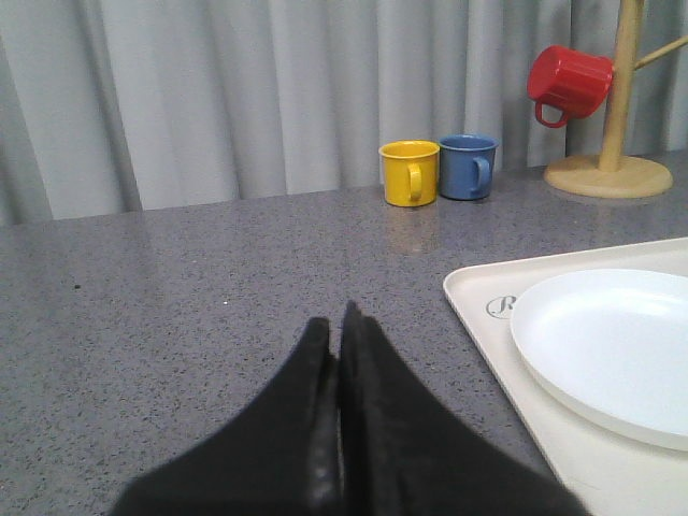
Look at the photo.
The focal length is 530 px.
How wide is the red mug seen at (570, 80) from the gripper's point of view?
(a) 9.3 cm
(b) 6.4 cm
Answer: a
